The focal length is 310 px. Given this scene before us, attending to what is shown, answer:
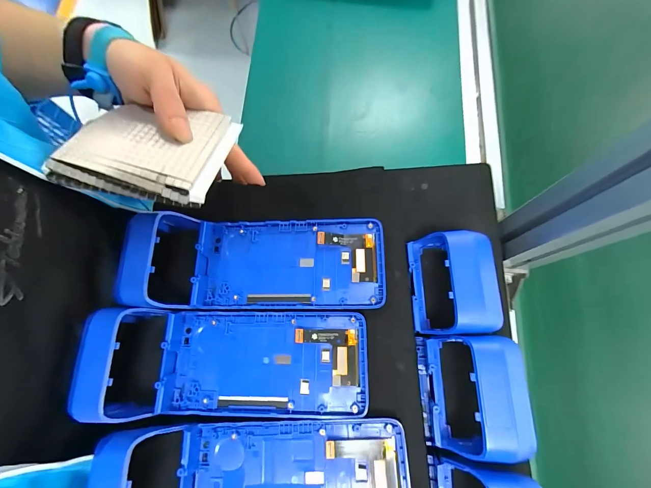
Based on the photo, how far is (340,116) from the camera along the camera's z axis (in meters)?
0.747

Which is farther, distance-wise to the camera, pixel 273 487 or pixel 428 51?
pixel 428 51

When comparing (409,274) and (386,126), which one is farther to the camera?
(386,126)

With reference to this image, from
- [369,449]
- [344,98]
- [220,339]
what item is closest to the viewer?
[369,449]

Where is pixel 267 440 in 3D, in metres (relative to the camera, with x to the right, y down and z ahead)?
(-0.045, 0.152, 0.242)

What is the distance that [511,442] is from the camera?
0.213m

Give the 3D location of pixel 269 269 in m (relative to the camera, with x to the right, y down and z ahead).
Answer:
(-0.052, 0.023, 0.286)

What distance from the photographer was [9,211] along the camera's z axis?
203mm

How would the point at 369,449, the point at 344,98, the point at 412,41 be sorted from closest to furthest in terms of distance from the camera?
the point at 369,449 → the point at 412,41 → the point at 344,98

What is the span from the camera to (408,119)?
704 mm

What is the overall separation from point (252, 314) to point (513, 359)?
208 mm

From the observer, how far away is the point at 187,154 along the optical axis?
247 mm

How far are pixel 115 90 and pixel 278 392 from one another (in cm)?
30.1

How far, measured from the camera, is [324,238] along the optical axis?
0.281 m

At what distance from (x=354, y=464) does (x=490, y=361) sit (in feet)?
0.412

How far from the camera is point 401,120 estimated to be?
0.715 m

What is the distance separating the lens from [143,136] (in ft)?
0.821

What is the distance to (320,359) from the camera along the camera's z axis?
0.841 ft

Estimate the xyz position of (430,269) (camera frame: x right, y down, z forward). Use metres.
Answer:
(0.102, 0.024, 0.302)

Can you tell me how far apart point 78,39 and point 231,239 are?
0.705 feet

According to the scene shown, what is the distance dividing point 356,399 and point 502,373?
110 millimetres

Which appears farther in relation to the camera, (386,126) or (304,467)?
(386,126)

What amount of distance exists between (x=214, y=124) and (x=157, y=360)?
0.704 feet
